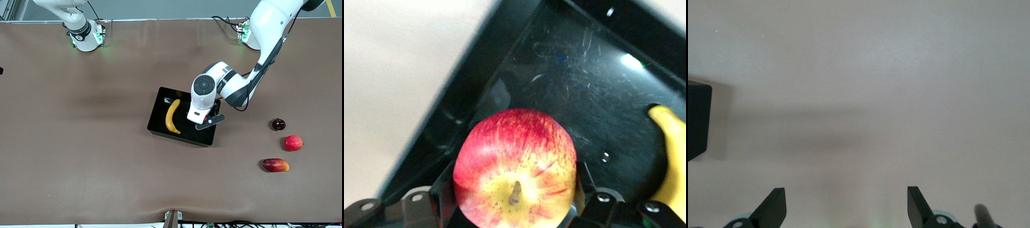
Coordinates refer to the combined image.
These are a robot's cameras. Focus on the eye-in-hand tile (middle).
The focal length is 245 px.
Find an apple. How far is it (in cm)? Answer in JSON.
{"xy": [514, 168], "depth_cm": 12.1}
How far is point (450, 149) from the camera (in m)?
0.284
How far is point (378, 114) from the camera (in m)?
0.294
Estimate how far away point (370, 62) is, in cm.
28.3
